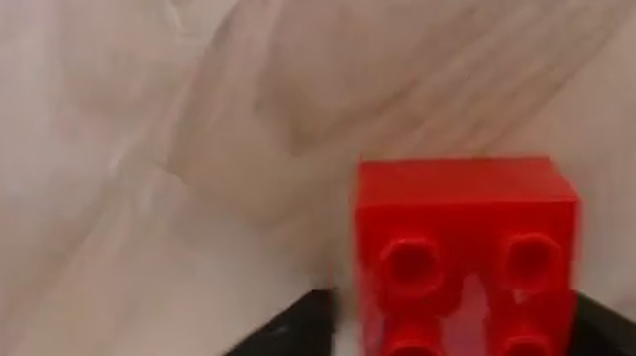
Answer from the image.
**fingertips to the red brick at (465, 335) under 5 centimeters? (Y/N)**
Y

